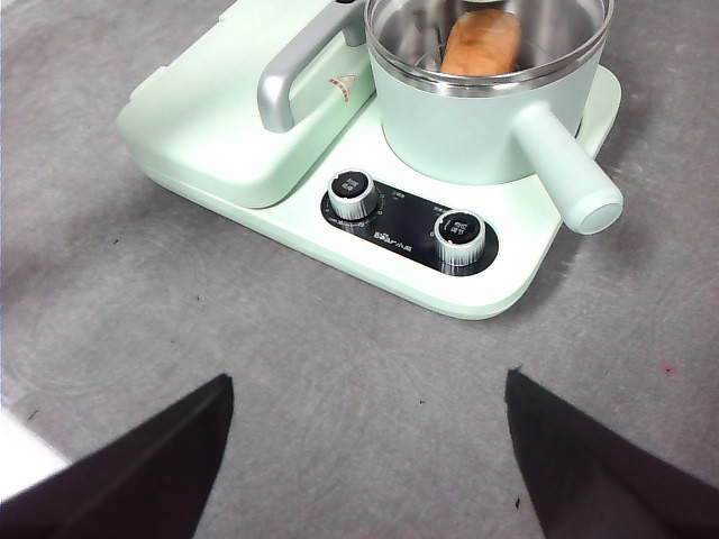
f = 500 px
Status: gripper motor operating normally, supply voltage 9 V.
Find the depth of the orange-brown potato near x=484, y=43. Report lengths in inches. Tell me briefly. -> Estimated at 12.7 inches.
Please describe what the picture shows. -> A pale green double cooking appliance with a handled pot containing an orange-brown object rests on a grey surface, with two dark gripper fingers in the foreground.
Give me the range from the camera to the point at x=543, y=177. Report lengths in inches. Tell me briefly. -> Depth: 11.7 inches.
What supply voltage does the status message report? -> The reported supply voltage is 9 V.
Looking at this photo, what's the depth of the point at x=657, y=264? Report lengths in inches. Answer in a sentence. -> Its depth is about 14.8 inches.
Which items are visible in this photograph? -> Pale green cooking appliance, pot, orange-brown object, two control knobs, gripper fingers, grey surface
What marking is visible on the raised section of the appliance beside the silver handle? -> A small red triangular marking
